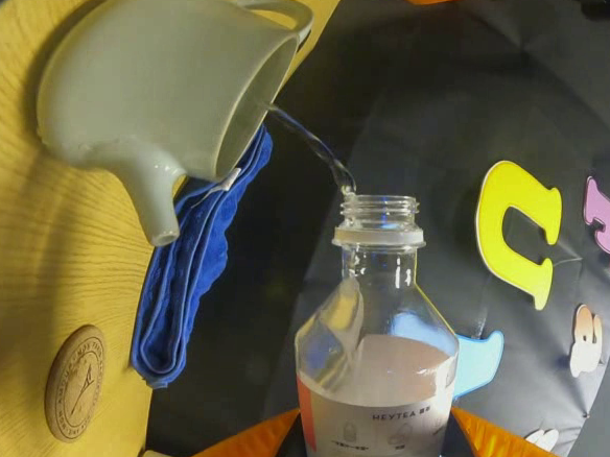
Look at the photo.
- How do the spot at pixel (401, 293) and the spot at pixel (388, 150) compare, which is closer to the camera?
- the spot at pixel (401, 293)
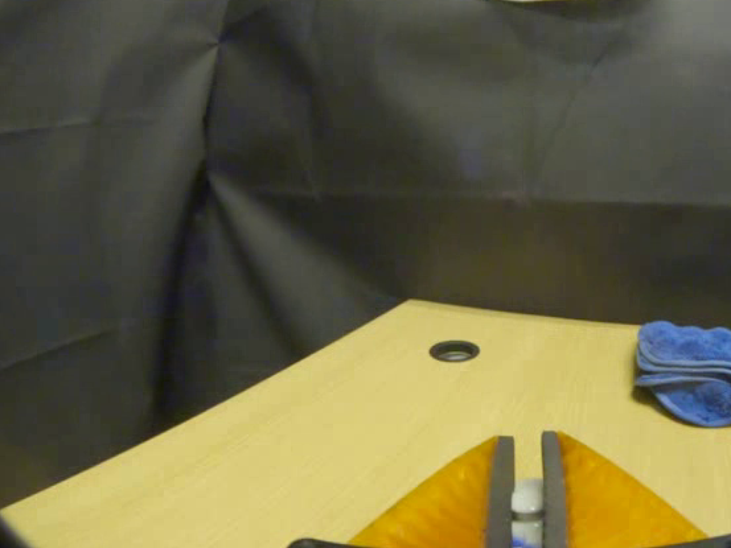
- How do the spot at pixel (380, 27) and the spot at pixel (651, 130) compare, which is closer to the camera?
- the spot at pixel (651, 130)
